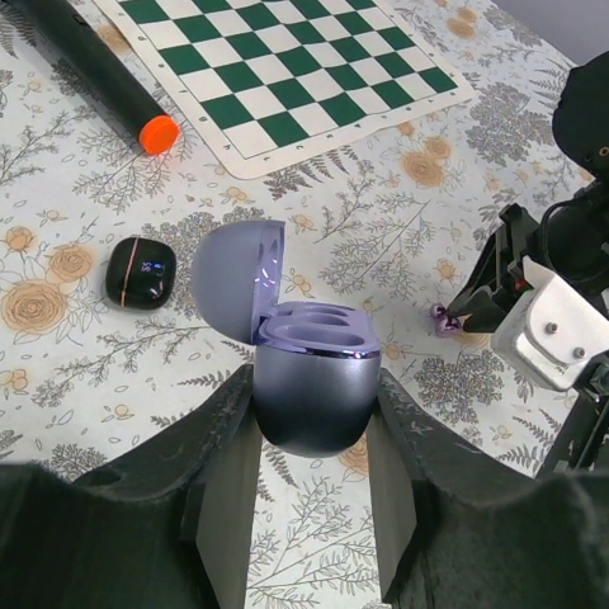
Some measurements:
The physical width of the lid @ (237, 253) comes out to 0.018 metres.
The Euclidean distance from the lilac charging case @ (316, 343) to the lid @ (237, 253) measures 0.024 metres.
